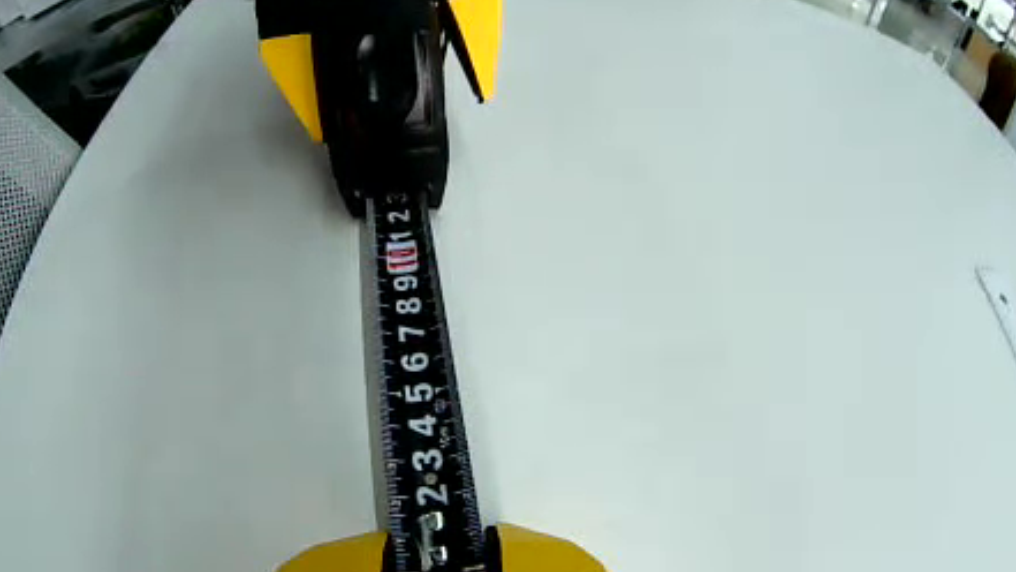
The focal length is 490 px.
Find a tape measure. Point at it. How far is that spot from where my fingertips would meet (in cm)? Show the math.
Where the fingertips would meet: pixel (455, 514), depth: about 12.5 cm
Tape measure: pixel (434, 527), depth: about 10.8 cm
Forward = object depth - fingertip depth = 10.8 - 12.5 = -1.7 cm
Right of the fingertips: about -0.6 cm
Down from the fingertips: about -0.5 cm
Straight-line distance = sqrt(forward^2 + right^2 + down^2) = sqrt((-1.7)^2 + (-0.6)^2 + (-0.5)^2) = 1.9 cm
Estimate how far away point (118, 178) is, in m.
0.222
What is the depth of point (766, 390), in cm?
14.4
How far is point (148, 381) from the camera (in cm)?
15.4
